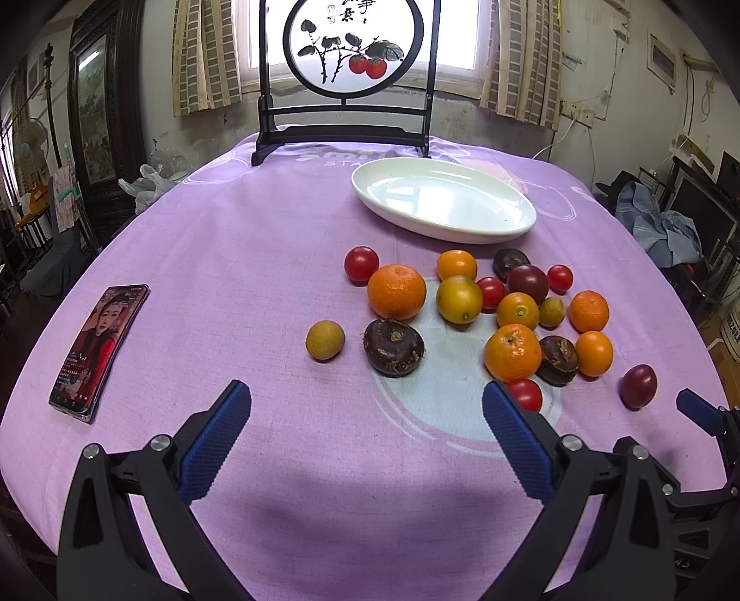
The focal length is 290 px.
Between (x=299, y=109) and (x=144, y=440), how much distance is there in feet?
1.990

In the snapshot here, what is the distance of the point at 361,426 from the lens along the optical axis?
163 mm

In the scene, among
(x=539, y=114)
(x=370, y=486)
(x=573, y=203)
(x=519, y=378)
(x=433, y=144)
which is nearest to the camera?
(x=370, y=486)

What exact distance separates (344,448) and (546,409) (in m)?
0.144

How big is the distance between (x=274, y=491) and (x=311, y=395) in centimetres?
6.8

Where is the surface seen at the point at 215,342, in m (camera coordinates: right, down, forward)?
(-0.118, 0.030, 0.200)

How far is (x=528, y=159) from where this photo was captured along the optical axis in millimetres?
584

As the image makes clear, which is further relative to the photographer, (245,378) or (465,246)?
(465,246)

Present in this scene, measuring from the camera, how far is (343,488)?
135 mm

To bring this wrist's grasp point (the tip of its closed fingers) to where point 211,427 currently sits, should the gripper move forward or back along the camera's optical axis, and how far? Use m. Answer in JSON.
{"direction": "back", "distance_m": 0.055}

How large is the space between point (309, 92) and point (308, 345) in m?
1.187

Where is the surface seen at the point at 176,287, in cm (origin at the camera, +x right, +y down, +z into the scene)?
(-19.0, -1.7, 24.0)

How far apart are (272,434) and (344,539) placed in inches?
3.05

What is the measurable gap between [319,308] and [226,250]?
14.0 cm

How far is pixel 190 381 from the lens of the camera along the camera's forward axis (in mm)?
175

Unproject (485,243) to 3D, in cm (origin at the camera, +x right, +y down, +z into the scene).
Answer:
(12.9, -6.5, 28.2)

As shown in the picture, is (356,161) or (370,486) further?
(356,161)

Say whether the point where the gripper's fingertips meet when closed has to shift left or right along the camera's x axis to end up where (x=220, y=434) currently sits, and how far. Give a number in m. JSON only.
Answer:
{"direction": "left", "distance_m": 0.049}

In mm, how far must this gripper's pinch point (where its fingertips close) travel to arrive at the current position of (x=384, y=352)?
51

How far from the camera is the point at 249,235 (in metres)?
0.303

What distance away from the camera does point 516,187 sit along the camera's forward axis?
0.434 meters

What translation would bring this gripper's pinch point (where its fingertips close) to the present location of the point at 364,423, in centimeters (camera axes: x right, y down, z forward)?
(-0.1, 3.9, 3.4)

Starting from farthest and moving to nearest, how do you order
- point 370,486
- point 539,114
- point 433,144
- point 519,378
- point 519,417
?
point 539,114
point 433,144
point 519,378
point 370,486
point 519,417

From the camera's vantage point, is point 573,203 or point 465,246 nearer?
point 465,246

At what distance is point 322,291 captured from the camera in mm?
244

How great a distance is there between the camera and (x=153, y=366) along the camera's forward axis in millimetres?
178

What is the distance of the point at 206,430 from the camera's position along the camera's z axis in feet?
0.238
